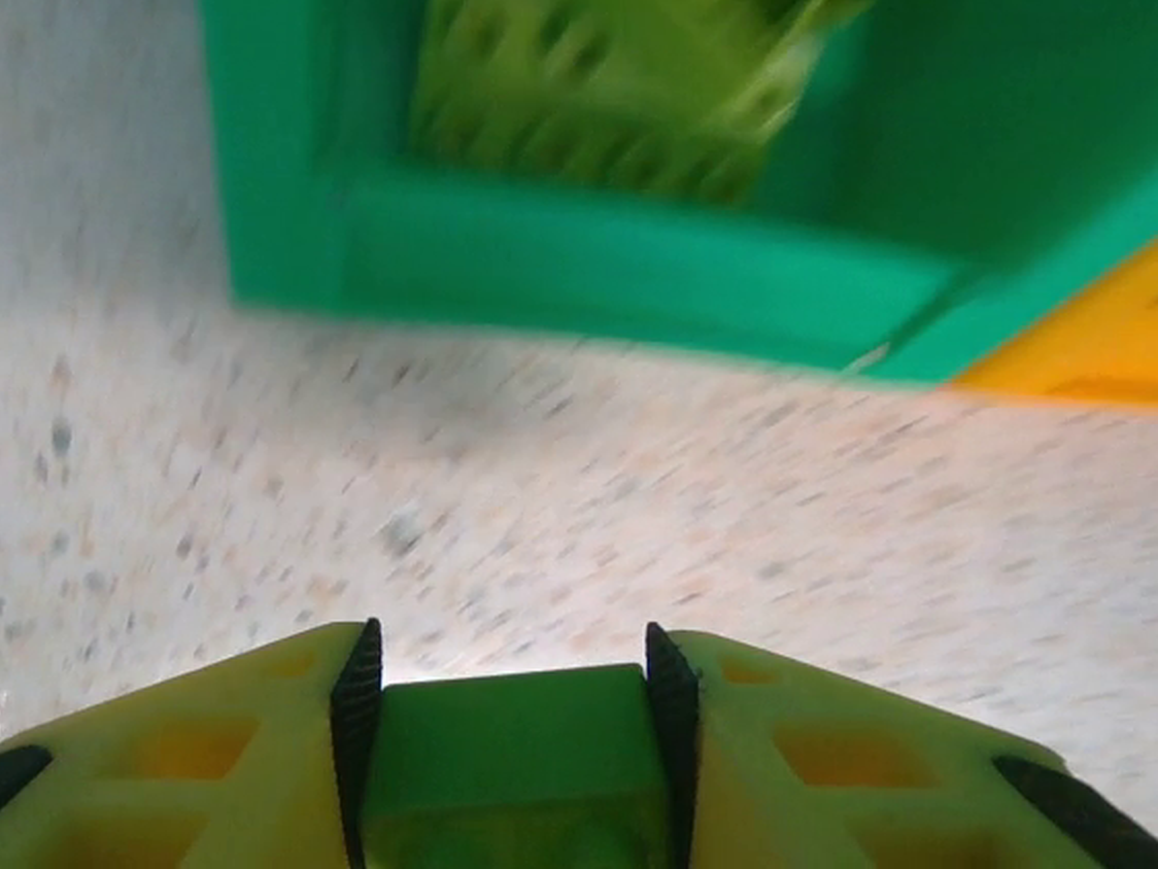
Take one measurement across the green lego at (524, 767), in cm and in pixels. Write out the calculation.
Actual size ~ 2.9 cm
Opposite edges: (371, 767), (662, 767)
Apparent size = 662 - 371 = 291 px
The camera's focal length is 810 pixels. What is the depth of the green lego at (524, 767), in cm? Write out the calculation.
Depth = focal length * actual size / apparent size = 810 * 2.9 / 291 = 8.1 cm
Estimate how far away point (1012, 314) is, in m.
0.12
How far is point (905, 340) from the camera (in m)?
0.13
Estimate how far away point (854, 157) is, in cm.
15.2
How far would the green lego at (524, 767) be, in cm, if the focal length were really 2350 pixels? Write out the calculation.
Depth = focal length * actual size / apparent size = 2350 * 2.9 / 291 = 23.4 cm
